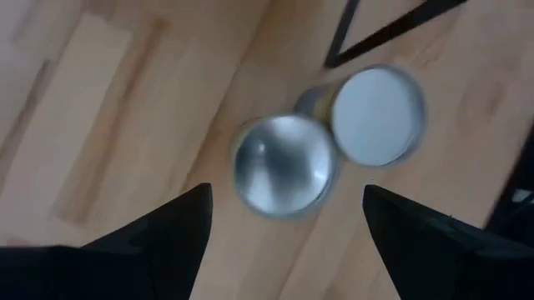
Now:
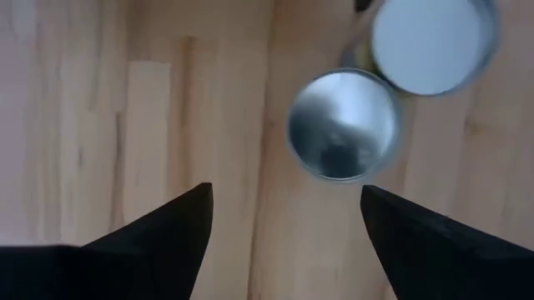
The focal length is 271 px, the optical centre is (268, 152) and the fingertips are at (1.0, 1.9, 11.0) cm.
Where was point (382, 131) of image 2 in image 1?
[317, 181]
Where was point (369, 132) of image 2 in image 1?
[306, 178]
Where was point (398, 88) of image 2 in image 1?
[341, 149]
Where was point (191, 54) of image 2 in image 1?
[158, 36]
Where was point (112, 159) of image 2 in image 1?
[17, 109]
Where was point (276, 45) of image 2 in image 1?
[248, 62]
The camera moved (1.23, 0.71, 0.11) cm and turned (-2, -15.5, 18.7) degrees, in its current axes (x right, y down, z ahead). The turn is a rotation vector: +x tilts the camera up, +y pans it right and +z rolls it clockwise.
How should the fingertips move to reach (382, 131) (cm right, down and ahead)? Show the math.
In image 1: (317, 181)
Lens distortion: small
Without the rotation = (317, 181) rotated by (2, 15.5, -18.7) degrees = (403, 142)
Shift in x = 403 - 382 = 21 px
Pixels from centre = 403 - 268 = 135 px
Depth = (focal length * move right - pixels from centre * move ahead) / shift = (271 * 1.23 - 135 * 0.11) / 21 = (333.33 - 14.85) / 21 = 318.48 / 21 = 15.2 cm
Right of the camera = (x - centre x) * depth / focal length = (382 - 268) * 15.2 / 271 = 6.4 cm
Down from the camera = (y - centre y) * depth / focal length = (131 - 152) * 15.2 / 271 = -1.2 cm
Offset = (right, down, depth) - fingertips = (6.4, -1.2, 15.2) - (1.0, 1.9, 11.0) = (5.4, -3.1, 4.2) cm
Would closing now pinch that exact spot? no
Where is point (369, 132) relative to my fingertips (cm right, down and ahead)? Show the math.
In image 1: (306, 178)
Lens distortion: small
Without the rotation = (306, 178) rotated by (2, 15.5, -18.7) degrees = (390, 143)
Shift in x = 390 - 369 = 21 px
Pixels from centre = 390 - 268 = 122 px
Depth = (focal length * move right - pixels from centre * move ahead) / shift = (271 * 1.23 - 122 * 0.11) / 21 = (333.33 - 13.42) / 21 = 319.91 / 21 = 15.2 cm
Right of the camera = (x - centre x) * depth / focal length = (369 - 268) * 15.2 / 271 = 5.7 cm
Down from the camera = (y - centre y) * depth / focal length = (132 - 152) * 15.2 / 271 = -1.1 cm
Offset = (right, down, depth) - fingertips = (5.7, -1.1, 15.2) - (1.0, 1.9, 11.0) = (4.7, -3.0, 4.2) cm
Would closing now pinch that exact spot? no
